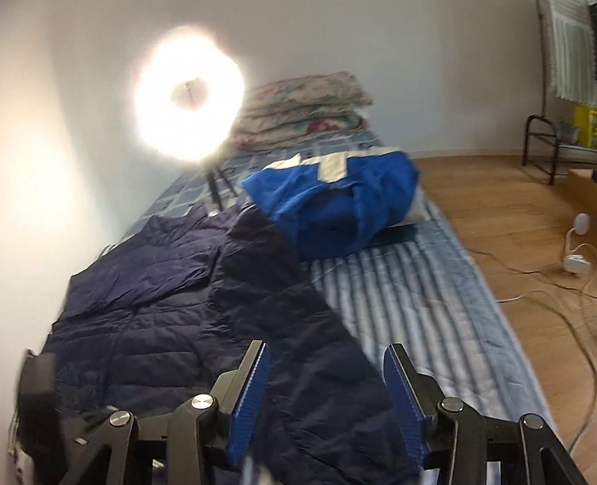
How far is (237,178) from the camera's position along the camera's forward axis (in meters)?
1.077

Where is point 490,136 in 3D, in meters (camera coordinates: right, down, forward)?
(1.248, -0.742, 1.550)

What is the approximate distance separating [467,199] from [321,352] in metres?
1.187

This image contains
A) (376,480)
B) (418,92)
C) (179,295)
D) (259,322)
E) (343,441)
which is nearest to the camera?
(376,480)

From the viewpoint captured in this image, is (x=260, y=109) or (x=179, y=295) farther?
(x=260, y=109)

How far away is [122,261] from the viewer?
0.671 metres

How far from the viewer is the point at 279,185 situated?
1.870 ft

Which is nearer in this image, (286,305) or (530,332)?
(286,305)

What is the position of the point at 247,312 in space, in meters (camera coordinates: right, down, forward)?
(-0.071, 0.096, 0.395)

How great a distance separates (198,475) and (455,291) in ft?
1.388

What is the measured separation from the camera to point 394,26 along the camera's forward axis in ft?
4.163

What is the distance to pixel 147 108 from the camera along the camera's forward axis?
2.270 feet

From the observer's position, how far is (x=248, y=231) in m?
0.484

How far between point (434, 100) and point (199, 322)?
1.750m

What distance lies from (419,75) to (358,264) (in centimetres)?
152.2

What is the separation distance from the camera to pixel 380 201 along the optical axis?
0.456m

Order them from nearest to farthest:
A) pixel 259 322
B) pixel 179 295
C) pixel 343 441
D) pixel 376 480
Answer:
pixel 376 480 → pixel 343 441 → pixel 259 322 → pixel 179 295

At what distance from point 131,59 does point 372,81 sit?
4.245ft

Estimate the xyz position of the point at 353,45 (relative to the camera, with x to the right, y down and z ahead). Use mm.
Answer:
(279, -1131, 1368)

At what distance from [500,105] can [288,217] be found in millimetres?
1827

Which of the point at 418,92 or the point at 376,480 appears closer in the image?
the point at 376,480

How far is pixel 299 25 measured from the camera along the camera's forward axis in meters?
1.322

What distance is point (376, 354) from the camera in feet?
1.088
